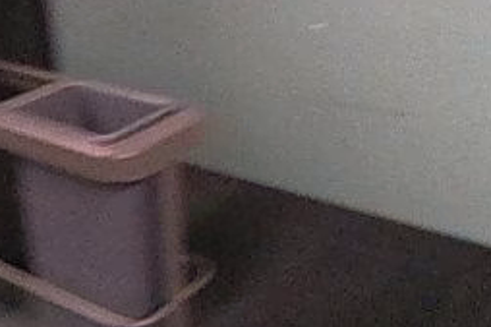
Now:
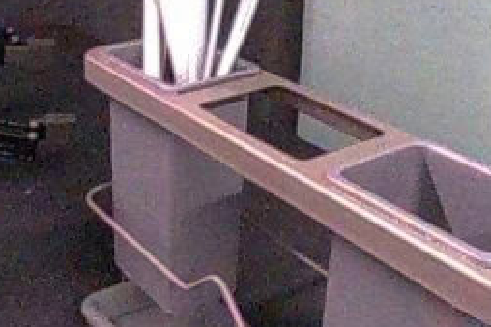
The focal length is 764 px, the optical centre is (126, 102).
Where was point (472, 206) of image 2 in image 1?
[106, 115]
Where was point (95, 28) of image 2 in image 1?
out of view
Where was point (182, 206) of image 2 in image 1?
out of view
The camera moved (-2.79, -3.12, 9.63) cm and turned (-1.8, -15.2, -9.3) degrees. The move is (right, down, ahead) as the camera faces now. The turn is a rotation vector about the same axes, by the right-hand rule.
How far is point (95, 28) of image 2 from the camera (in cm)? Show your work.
Same point in image 1: out of view, so can't triangulate
Depth ≈ 98.0 cm
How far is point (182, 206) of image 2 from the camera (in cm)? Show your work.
Same point in image 1: out of view, so can't triangulate
Depth ≈ 35.5 cm
